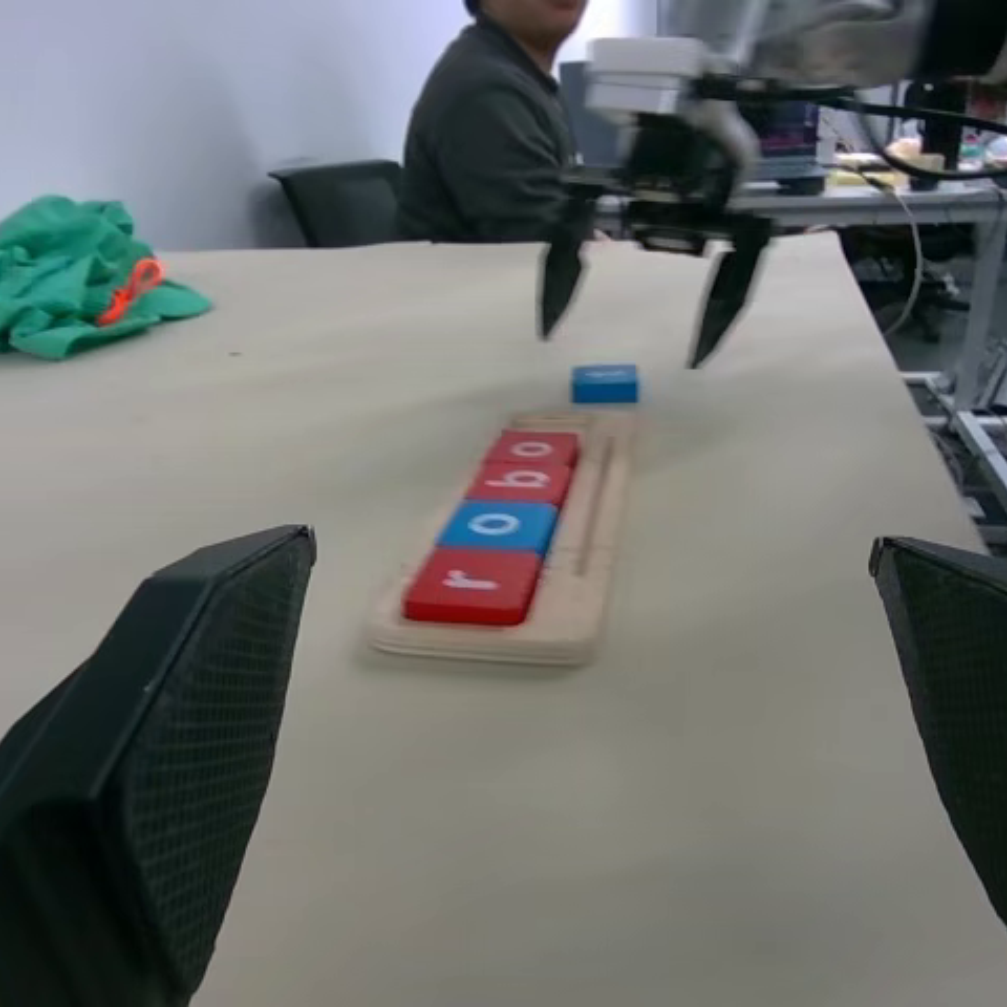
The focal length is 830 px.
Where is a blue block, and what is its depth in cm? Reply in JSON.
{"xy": [481, 525], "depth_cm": 23.9}
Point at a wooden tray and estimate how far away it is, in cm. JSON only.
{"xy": [561, 634], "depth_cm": 19.7}
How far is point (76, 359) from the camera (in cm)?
49.2
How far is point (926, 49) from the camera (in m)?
0.32
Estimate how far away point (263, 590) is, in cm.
8.4
